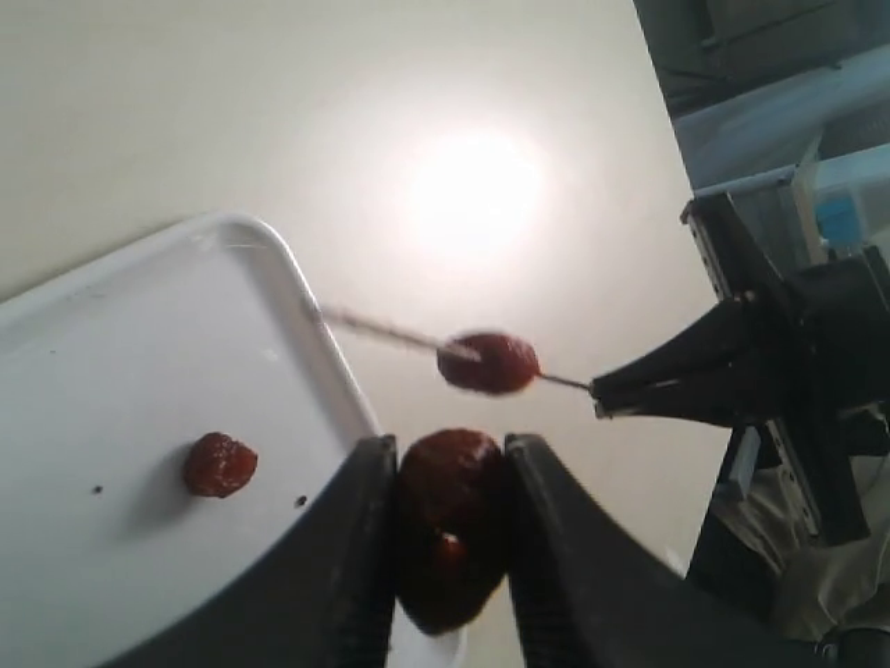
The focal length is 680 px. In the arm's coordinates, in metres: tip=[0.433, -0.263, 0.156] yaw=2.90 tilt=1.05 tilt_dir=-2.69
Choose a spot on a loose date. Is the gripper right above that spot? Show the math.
Loose date: at (221, 465)
Spot straight below the gripper: (20, 474)
Error right in the picture ≈ 0.060 m
Error up in the picture ≈ 0.002 m
Picture right, in the arm's axes = (cos(yaw), sin(yaw)) = (cos(2.90), sin(2.90)) = (-0.971, 0.239)
Picture up, in the arm's axes = (-sin(yaw), cos(yaw)) = (-0.239, -0.971)
Move = error right × picture right + error up × picture up = 0.060 × (-0.971, 0.239) + 0.002 × (-0.239, -0.971) = (-0.059, 0.012) m
New position = tip + move = (0.433, -0.263) + (-0.059, 0.012) = (0.374, -0.251) m
Distance to move = √((-0.059)² + 0.012²) = 0.060 m
Lined up (within 0.02 m)? 0.060 ≥ 0.02, so no
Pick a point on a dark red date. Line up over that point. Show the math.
Dark red date: at (448, 523)
Spot straight below the gripper: (20, 474)
Error right in the picture ≈ -0.016 m, ignoring height (the point only appears right of the landing spot because of the viewpoint)
Error up in the picture ≈ -0.005 m
Picture right, in the arm's axes = (cos(yaw), sin(yaw)) = (cos(2.90), sin(2.90)) = (-0.971, 0.239)
Picture up, in the arm's axes = (-sin(yaw), cos(yaw)) = (-0.239, -0.971)
Move = error right × picture right + error up × picture up = -0.016 × (-0.971, 0.239) + (-0.005) × (-0.239, -0.971) = (0.017, 0.001) m
New position = tip + move = (0.433, -0.263) + (0.017, 0.001) = (0.450, -0.262) m
Distance to move = √(0.017² + 0.001²) = 0.017 m
Lined up already (within 0.02 m)? 0.017 < 0.02, so yes
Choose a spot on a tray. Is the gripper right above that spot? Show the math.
Tray: at (139, 361)
Spot straight below the gripper: (20, 474)
Error right in the picture ≈ 0.036 m
Error up in the picture ≈ 0.040 m
Picture right, in the arm's axes = (cos(yaw), sin(yaw)) = (cos(2.90), sin(2.90)) = (-0.971, 0.239)
Picture up, in the arm's axes = (-sin(yaw), cos(yaw)) = (-0.239, -0.971)
Move = error right × picture right + error up × picture up = 0.036 × (-0.971, 0.239) + 0.040 × (-0.239, -0.971) = (-0.045, -0.030) m
New position = tip + move = (0.433, -0.263) + (-0.045, -0.030) = (0.388, -0.293) m
Distance to move = √((-0.045)² + (-0.030)²) = 0.054 m
Lined up (within 0.02 m)? 0.054 ≥ 0.02, so no
